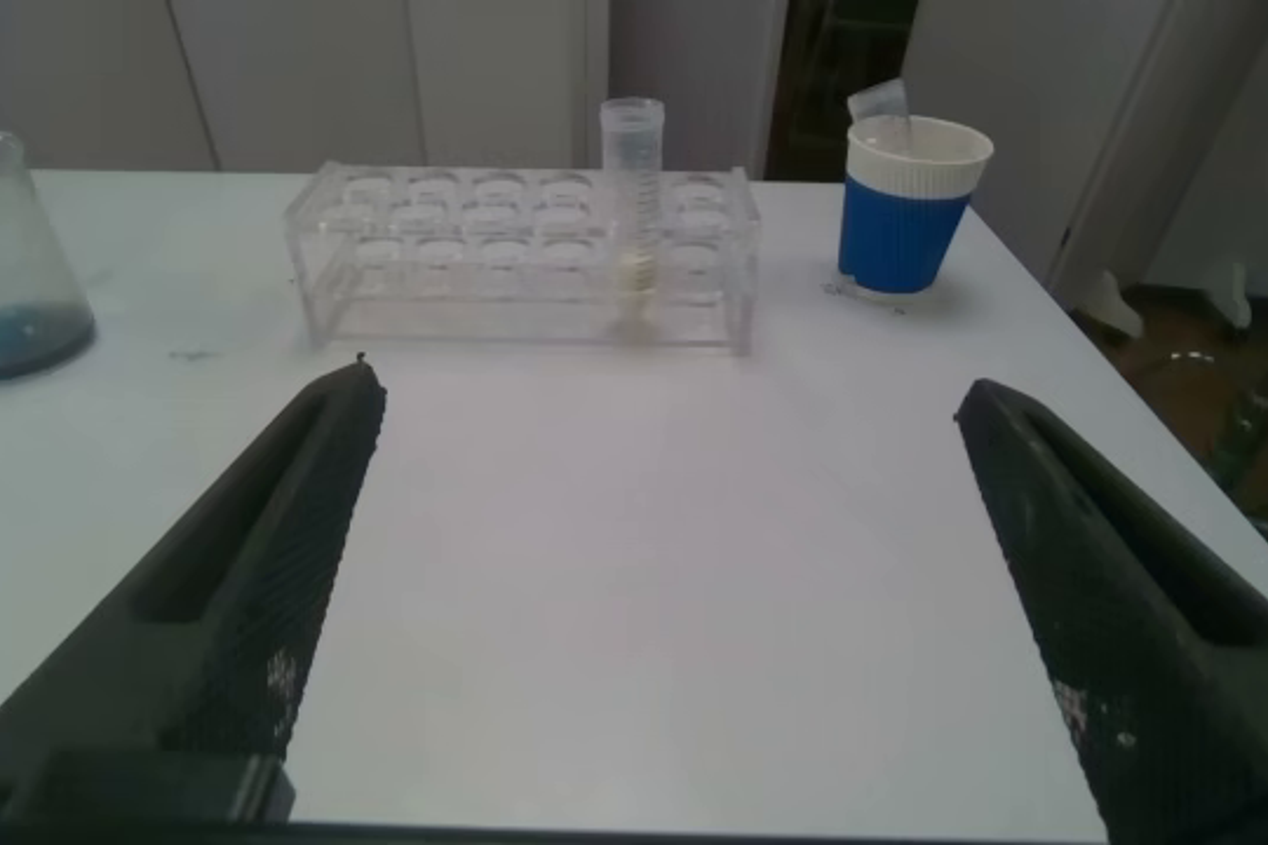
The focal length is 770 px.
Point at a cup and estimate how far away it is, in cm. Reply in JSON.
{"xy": [919, 156], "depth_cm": 43.5}
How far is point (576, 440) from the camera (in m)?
0.358
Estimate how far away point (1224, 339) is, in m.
1.693
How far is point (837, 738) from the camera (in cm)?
24.6
